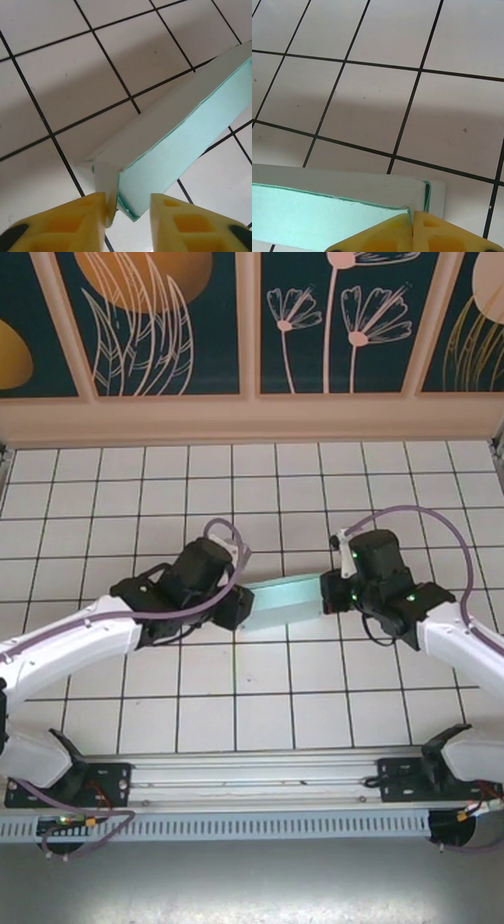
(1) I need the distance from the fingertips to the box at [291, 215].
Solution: approx. 2.8 inches
